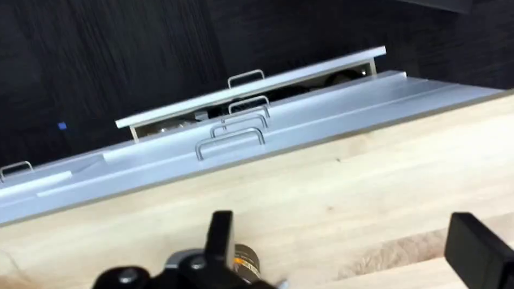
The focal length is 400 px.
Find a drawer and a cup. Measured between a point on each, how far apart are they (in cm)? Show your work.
Drawer: at (249, 89), depth ≈ 110.9 cm
Cup: at (246, 262), depth ≈ 50.3 cm
Gap across the image ≈ 36.6 cm
Depth gap = 110.9 − 50.3 = 60.6 cm
Distance = √(gap across the image² + depth gap²) = √(36.6² + 60.6²) = 70.8 cm
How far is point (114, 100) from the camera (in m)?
1.404
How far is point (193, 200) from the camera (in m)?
0.521
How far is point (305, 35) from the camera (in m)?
1.307
